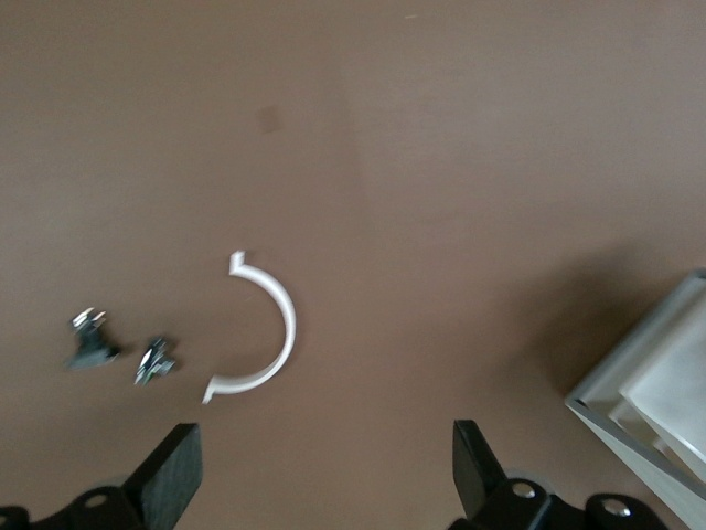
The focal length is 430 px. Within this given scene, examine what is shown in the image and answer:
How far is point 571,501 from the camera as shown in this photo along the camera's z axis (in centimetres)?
65.4

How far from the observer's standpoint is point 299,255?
0.547 meters

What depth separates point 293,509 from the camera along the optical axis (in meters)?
0.596

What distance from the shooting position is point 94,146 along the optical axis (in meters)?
0.497

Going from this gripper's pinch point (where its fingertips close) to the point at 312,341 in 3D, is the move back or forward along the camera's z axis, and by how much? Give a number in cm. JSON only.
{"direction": "forward", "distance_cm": 40.1}

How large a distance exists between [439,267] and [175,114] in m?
0.379

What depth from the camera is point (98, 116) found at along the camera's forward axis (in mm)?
494

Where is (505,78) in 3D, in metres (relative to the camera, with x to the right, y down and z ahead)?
(0.193, -0.247, 0.550)

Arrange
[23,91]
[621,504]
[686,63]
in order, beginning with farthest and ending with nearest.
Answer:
1. [686,63]
2. [23,91]
3. [621,504]

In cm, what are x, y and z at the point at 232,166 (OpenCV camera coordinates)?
(-15.2, -12.6, 52.1)

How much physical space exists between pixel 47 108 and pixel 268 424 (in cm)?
46.6

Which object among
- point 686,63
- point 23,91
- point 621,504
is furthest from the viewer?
point 686,63

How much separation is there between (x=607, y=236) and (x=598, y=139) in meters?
0.135

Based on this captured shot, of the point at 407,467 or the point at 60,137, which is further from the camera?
the point at 407,467

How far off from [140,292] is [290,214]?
0.686 ft

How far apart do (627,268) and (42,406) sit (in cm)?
80.7

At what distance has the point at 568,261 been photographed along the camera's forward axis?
0.598 metres

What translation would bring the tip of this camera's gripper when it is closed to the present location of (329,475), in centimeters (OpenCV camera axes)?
(-2.8, 22.5, 43.1)

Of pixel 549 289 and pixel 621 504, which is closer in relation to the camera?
pixel 621 504

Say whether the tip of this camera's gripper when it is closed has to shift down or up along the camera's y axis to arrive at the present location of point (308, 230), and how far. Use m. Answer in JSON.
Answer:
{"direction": "up", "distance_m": 0.112}

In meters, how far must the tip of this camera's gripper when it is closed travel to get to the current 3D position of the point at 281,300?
0.389

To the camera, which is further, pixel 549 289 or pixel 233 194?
pixel 549 289

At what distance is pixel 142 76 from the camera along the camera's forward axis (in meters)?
0.493

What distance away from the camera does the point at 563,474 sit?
0.646 m

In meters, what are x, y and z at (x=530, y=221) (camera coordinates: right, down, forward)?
(0.237, -0.066, 0.582)

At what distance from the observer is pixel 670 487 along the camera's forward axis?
466 millimetres

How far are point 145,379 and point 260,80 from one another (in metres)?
0.396
